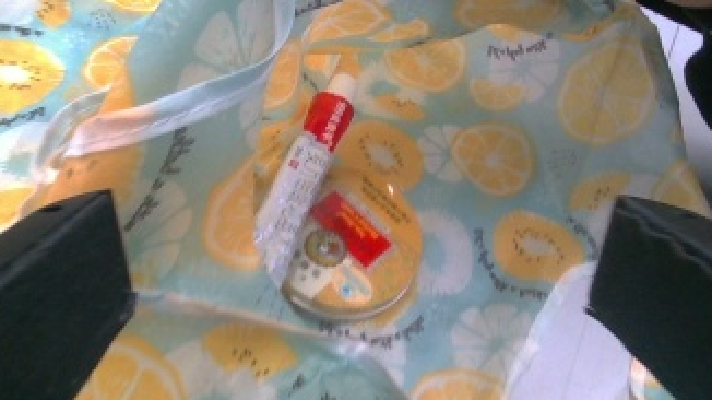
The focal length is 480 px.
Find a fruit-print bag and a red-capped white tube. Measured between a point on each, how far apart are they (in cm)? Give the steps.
Fruit-print bag: at (475, 156), depth ≈ 26.8 cm
Red-capped white tube: at (300, 178), depth ≈ 19.5 cm
Difference across the image ≈ 9.8 cm
Depth difference = 26.8 - 19.5 = 7.3 cm
Straight-line distance = sqrt(difference across the image^2 + depth difference^2) = sqrt(9.8^2 + 7.3^2) = 12.2 cm
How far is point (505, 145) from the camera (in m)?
0.274
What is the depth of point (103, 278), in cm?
8.0
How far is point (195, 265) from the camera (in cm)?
14.7
